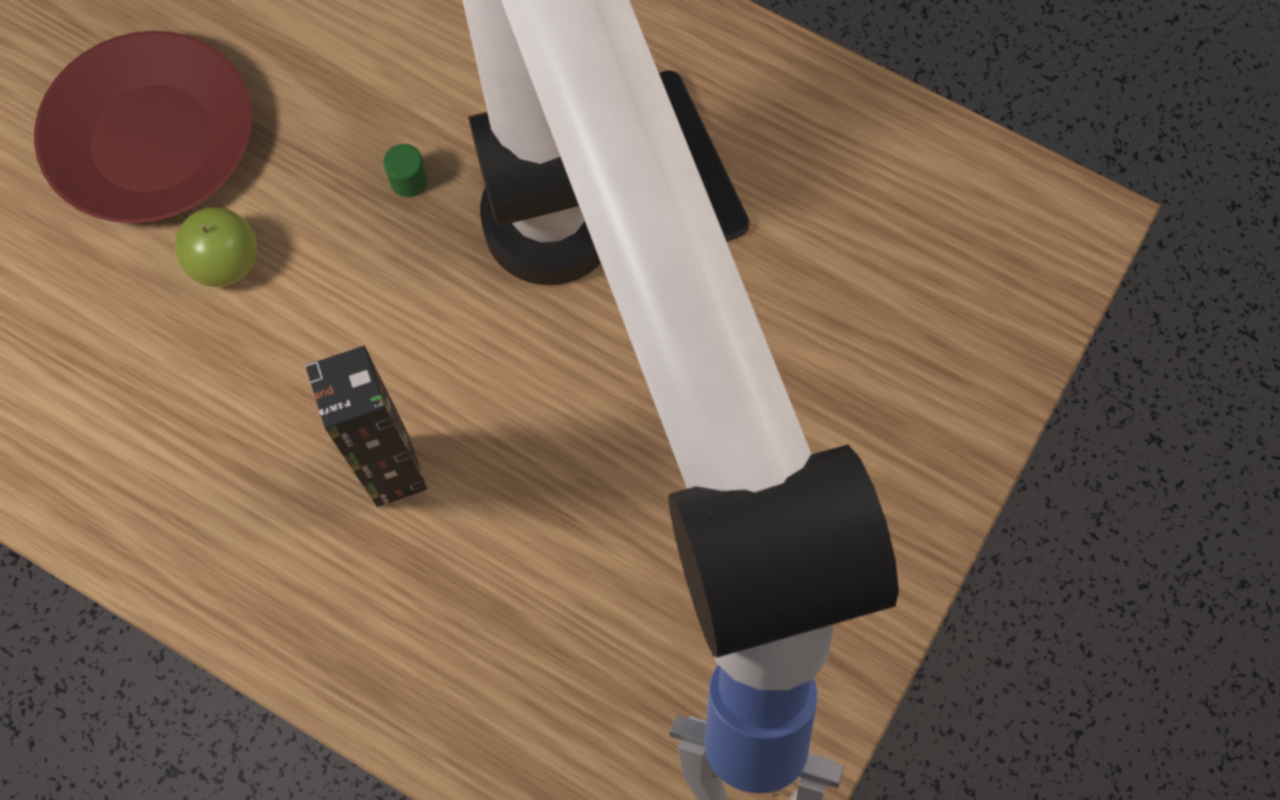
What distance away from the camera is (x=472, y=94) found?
118.7cm

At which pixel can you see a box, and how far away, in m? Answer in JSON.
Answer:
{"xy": [366, 425], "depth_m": 0.918}

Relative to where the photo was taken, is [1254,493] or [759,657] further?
[1254,493]

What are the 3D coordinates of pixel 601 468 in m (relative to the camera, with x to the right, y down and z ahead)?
(-0.028, 0.050, 1.087)

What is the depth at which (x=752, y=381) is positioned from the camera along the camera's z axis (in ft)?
2.223

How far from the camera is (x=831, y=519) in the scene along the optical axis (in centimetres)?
65.2

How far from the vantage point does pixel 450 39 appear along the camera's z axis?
1.203 metres

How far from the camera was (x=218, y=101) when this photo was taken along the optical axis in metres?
1.174

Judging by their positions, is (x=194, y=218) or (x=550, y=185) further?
(x=194, y=218)

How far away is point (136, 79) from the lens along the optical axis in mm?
1183

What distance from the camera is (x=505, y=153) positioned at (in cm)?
100.2

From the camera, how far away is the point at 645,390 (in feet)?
3.630

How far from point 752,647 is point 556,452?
440 millimetres

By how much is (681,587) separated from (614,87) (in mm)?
453

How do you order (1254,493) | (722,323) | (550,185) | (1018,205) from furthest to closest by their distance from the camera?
(1254,493) > (1018,205) > (550,185) > (722,323)

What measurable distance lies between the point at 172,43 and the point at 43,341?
25.9 centimetres

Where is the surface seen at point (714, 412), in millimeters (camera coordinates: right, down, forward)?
(34, 6, 673)

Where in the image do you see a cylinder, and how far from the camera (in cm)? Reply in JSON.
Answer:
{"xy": [405, 170], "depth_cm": 112.7}

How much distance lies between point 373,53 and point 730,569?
2.312 ft
